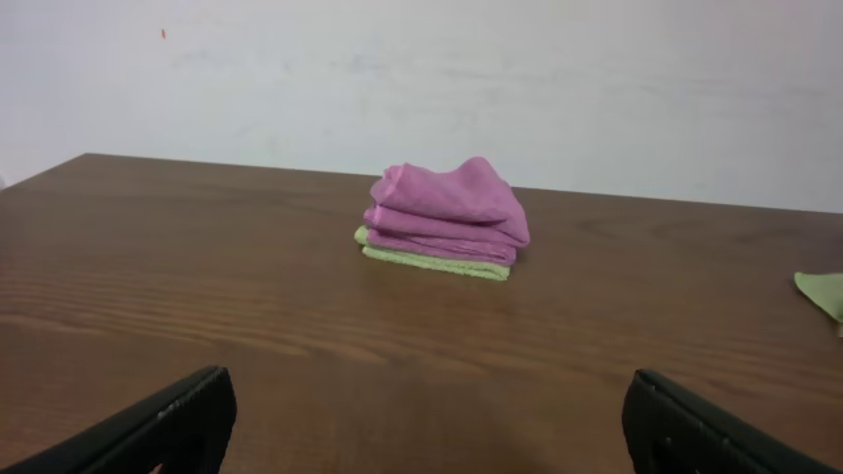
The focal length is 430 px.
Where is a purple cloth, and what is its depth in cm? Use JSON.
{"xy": [443, 215], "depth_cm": 40.6}
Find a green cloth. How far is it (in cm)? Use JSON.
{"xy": [476, 269], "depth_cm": 41.8}
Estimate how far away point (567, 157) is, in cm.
62.8
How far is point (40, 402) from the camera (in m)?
0.27
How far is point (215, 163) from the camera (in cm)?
65.4
